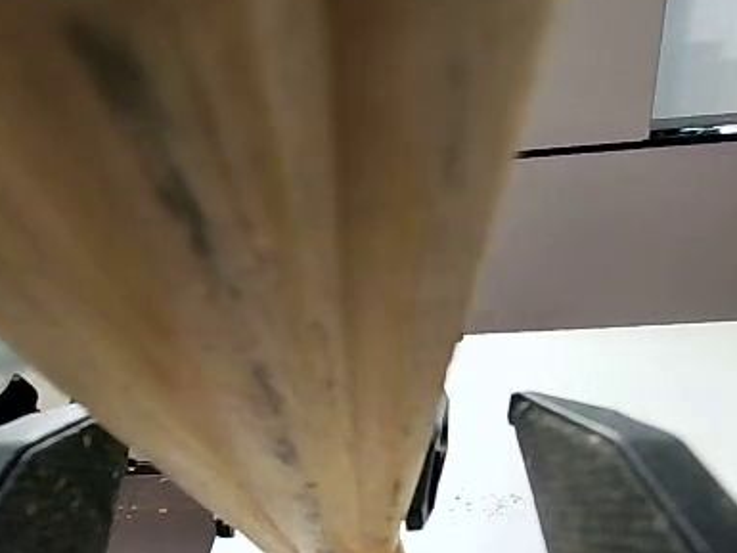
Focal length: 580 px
Q: Please tell me the depth of the spot at (x=577, y=414) as seen from the camera.
A: Approx. 82 millimeters
Q: I'm checking: the spot at (x=680, y=502) further than 40 millimeters from the camera?
A: Yes
Q: What's the z-distance of the spot at (x=104, y=471) from the camera?
A: Approx. 81 millimeters
Q: How far off is the spot at (x=577, y=414) from the spot at (x=104, y=471)?
A: Approx. 69 millimeters
